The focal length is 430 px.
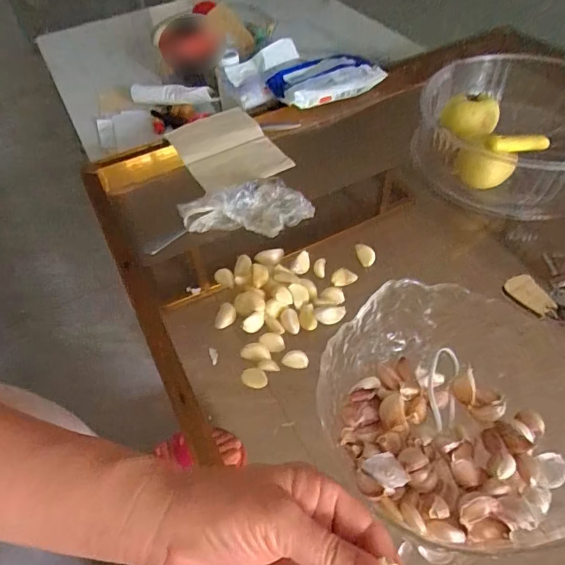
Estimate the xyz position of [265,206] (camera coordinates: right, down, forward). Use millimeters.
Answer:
(-21, -92, 530)

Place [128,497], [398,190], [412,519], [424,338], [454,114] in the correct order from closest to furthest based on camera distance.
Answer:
1. [128,497]
2. [412,519]
3. [424,338]
4. [454,114]
5. [398,190]

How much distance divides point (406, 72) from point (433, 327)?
1.780 ft

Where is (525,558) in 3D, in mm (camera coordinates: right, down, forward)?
(345, 394, 621)

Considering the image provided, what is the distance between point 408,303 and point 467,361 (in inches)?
2.94

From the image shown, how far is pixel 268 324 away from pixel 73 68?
1.036m

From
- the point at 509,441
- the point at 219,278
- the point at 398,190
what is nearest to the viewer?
the point at 509,441

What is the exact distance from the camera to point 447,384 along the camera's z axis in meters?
0.369

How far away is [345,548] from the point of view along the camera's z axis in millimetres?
213

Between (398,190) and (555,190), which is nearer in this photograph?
(555,190)

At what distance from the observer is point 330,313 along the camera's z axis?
42.1 cm

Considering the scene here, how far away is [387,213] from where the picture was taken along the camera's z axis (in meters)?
1.058

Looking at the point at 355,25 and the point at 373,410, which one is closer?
the point at 373,410

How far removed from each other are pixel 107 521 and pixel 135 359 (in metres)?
0.700

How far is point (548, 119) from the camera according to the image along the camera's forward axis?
2.017ft

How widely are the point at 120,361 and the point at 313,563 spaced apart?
766mm

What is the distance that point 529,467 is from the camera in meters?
0.317

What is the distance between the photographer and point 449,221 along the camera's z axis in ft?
3.385

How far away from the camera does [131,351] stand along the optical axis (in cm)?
88.3

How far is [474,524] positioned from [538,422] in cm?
9.9

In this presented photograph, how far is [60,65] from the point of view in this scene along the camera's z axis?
3.644ft

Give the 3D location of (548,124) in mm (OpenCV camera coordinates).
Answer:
(362, -215, 615)

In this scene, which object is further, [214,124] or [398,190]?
[398,190]
